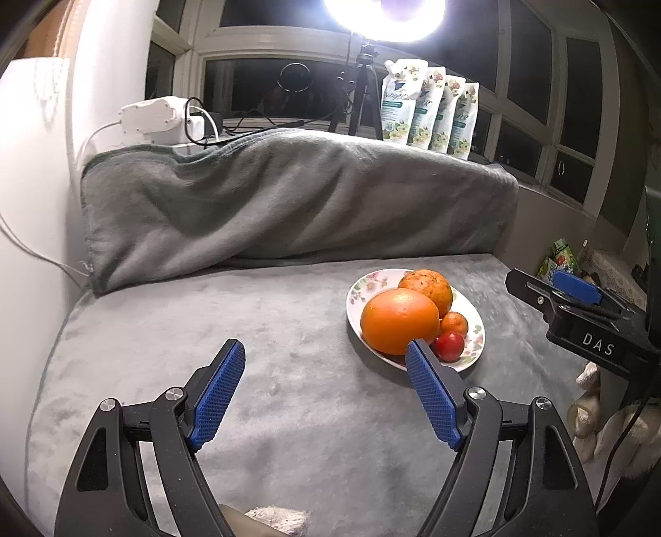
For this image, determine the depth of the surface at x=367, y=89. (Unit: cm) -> 36.9 centimeters
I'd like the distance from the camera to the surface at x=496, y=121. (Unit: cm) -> 103.8 centimeters
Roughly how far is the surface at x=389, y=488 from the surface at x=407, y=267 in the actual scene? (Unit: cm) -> 34.7 centimeters
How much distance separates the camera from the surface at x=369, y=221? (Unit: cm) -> 38.4 centimeters
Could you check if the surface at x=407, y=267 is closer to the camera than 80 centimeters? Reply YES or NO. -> YES
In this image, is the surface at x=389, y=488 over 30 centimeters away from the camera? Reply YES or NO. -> NO
